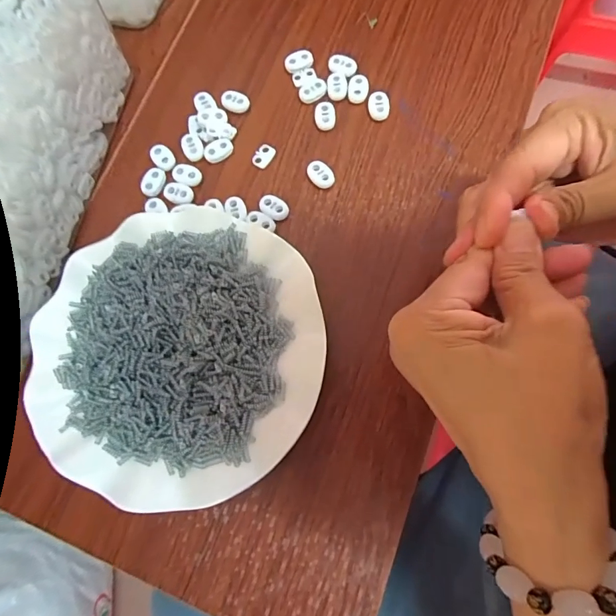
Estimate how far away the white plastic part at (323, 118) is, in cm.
31.6
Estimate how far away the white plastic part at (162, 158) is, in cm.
31.8
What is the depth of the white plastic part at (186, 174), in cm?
31.2
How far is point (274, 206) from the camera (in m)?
0.299
